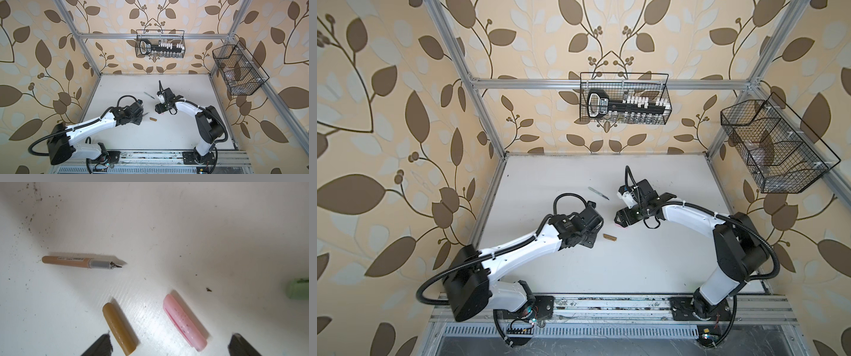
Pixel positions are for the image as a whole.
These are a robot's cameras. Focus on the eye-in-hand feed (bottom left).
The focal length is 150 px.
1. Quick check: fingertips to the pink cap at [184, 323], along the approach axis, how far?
The approach-axis offset between the TCP and the pink cap at [184, 323] is 0.041 m.
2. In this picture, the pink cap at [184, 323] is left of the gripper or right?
From the hand's current position, the pink cap at [184, 323] is to the right.
